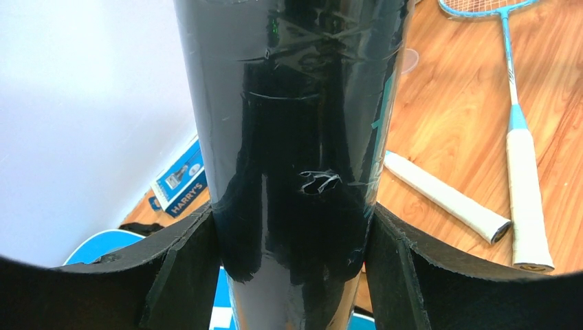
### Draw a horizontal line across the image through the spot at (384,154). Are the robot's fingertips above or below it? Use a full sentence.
In the image, the robot's fingertips are below the spot at (384,154).

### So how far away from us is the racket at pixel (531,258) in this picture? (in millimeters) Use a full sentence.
Seen from the camera, the racket at pixel (531,258) lies at a depth of 273 millimetres.

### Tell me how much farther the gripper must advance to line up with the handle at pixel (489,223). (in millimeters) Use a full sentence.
In the gripper's forward direction, the gap from the tips to the handle at pixel (489,223) measures 68 millimetres.

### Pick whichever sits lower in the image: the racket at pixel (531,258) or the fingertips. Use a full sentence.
In the image, the racket at pixel (531,258) appears lower than the fingertips.

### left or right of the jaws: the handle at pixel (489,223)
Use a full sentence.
Aligning the TCP with the handle at pixel (489,223) requires a shift to the right.

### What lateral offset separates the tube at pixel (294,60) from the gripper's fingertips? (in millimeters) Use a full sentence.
The off-center distance of the tube at pixel (294,60) from the gripper centerline is 1 millimetre right.

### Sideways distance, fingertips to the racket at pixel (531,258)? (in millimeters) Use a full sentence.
With respect to the gripper tips, the lateral displacement of the racket at pixel (531,258) is 219 millimetres right.

